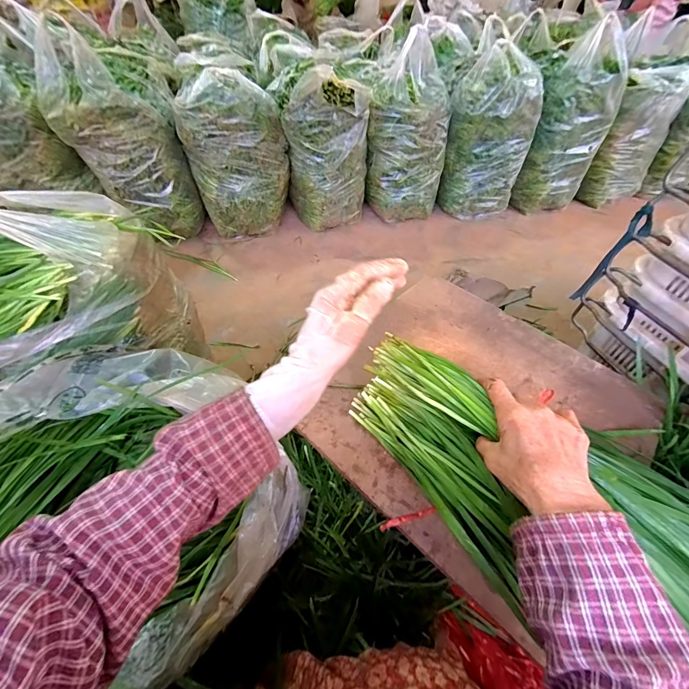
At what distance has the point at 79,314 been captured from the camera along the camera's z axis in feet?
1.602

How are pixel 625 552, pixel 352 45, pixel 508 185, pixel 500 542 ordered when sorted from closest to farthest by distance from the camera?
pixel 625 552 < pixel 500 542 < pixel 508 185 < pixel 352 45

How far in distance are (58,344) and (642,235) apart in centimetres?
95.3

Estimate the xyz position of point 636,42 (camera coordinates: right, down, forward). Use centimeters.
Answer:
(136.8, -141.8, 158.2)

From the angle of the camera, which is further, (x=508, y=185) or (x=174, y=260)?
(x=508, y=185)

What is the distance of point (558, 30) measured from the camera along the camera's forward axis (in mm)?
1557

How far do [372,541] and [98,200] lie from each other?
0.778 metres

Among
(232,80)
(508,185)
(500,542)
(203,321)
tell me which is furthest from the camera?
(508,185)

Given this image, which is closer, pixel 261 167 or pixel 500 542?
pixel 500 542

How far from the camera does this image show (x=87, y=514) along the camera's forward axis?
0.242m

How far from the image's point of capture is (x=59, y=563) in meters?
0.225

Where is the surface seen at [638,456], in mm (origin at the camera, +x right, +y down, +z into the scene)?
(390, 149, 448)

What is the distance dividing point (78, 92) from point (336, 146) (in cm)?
77.8

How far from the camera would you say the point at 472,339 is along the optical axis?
580mm

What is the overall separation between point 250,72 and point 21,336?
4.301 feet

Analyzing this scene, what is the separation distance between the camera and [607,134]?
4.583ft

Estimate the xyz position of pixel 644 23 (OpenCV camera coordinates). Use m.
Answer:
(1.411, -1.509, 1.585)

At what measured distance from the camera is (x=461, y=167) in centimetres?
135.7

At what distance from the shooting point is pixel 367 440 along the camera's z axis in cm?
44.9

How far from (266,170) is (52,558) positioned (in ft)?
4.153

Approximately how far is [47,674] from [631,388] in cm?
71.3

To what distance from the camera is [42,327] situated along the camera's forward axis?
46.5 cm

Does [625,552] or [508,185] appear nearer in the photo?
[625,552]
